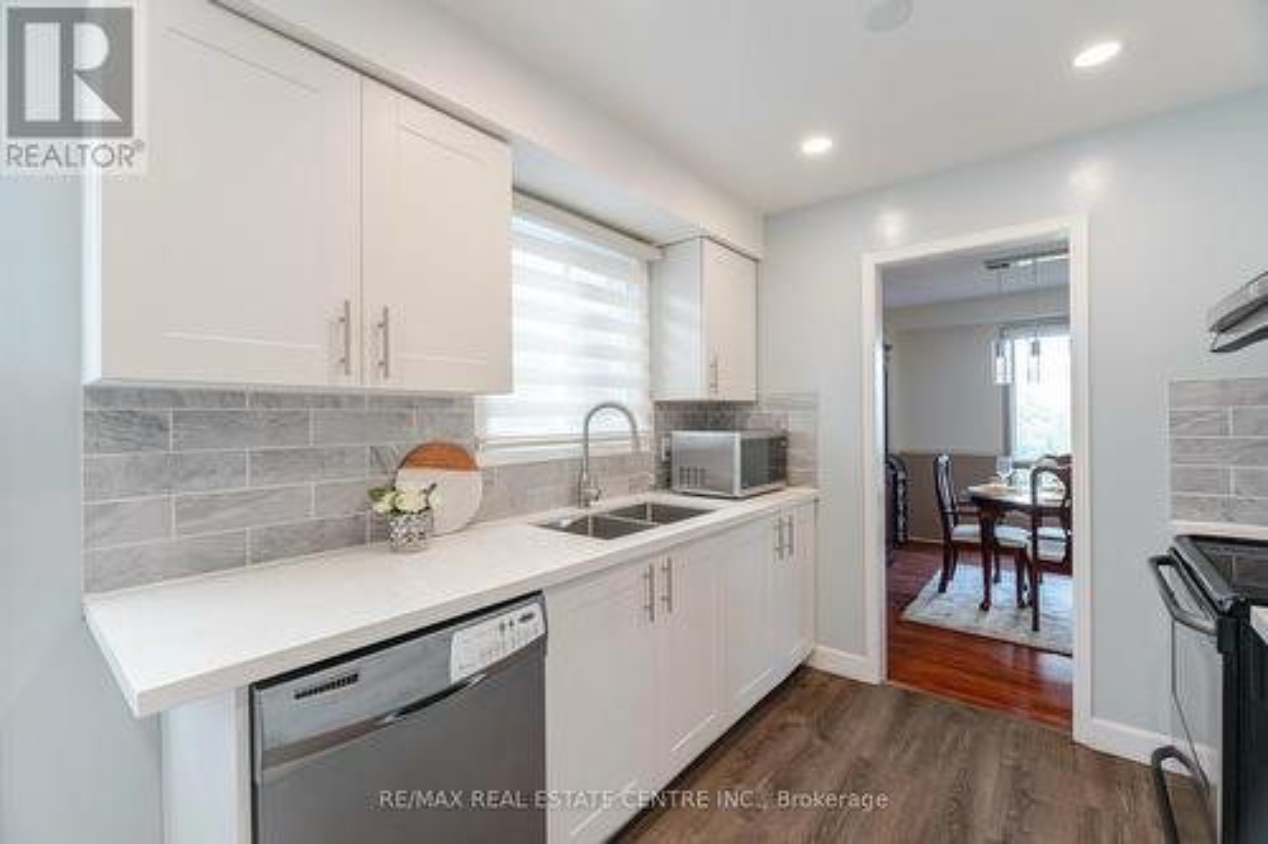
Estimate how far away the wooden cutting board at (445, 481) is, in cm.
181.2
